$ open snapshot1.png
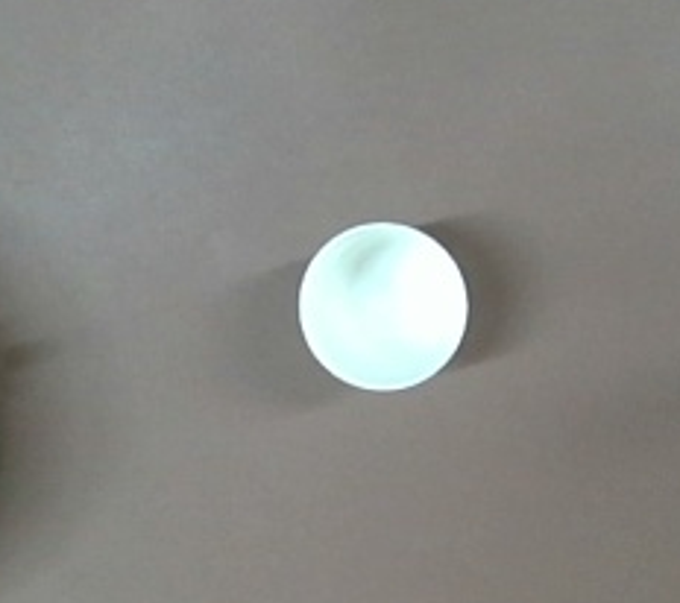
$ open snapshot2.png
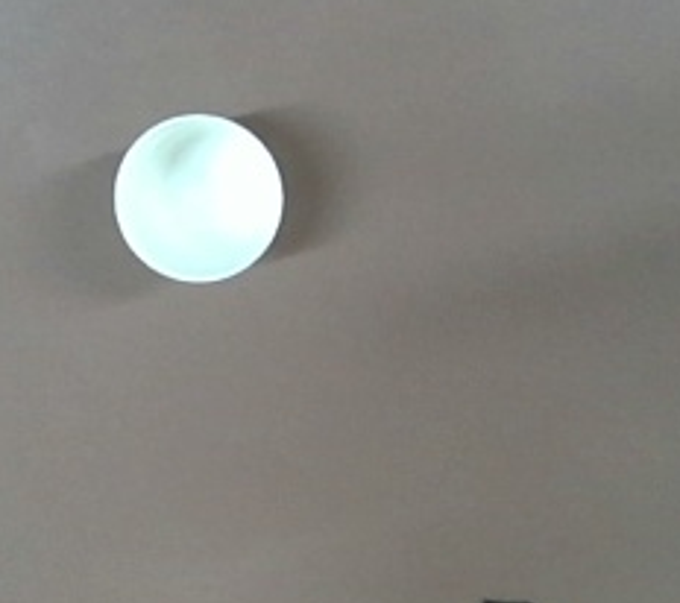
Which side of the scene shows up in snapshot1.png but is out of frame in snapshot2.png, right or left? Left
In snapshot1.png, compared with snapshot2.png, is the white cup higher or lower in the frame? Lower
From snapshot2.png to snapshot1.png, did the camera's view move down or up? Up
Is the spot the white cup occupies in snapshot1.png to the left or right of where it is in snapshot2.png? Right
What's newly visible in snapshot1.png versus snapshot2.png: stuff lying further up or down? Up
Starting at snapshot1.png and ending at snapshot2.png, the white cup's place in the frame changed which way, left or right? Left
